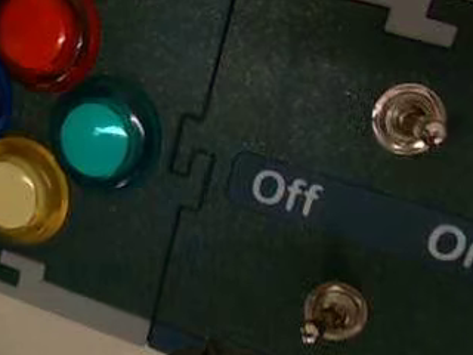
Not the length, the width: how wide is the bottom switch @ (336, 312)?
1.7 centimetres.
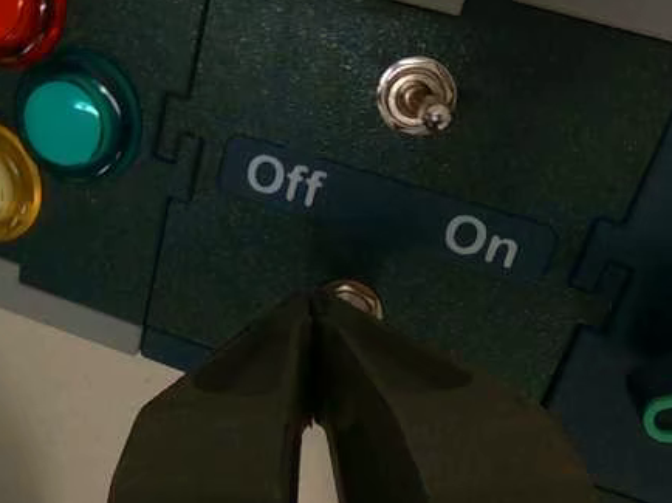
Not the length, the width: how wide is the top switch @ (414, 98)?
1.7 centimetres.
